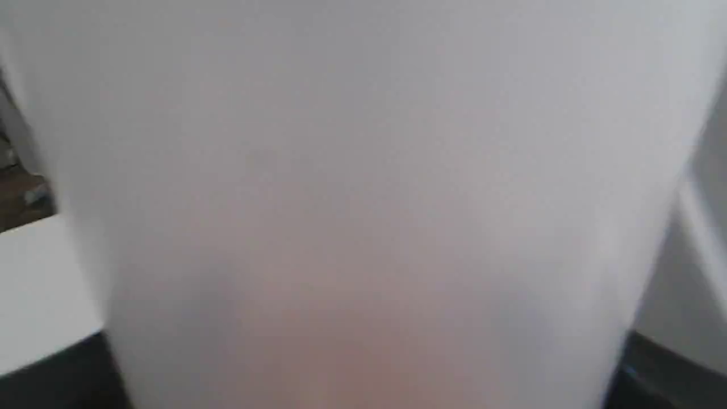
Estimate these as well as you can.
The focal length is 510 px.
Q: What's the camera depth reading for the spot at (x=48, y=331)?
A: 578 millimeters
Q: Estimate how far from the lens the spot at (x=70, y=312) is.
A: 612 millimeters
Q: depth of the spot at (x=42, y=320)
A: 593 millimeters
Q: How far does the spot at (x=38, y=265) lie from the point of view of this shot?
A: 696 millimeters
Q: Would you say the spot at (x=78, y=332) sits under 300 millimeters away from the camera? Yes or no?
A: no
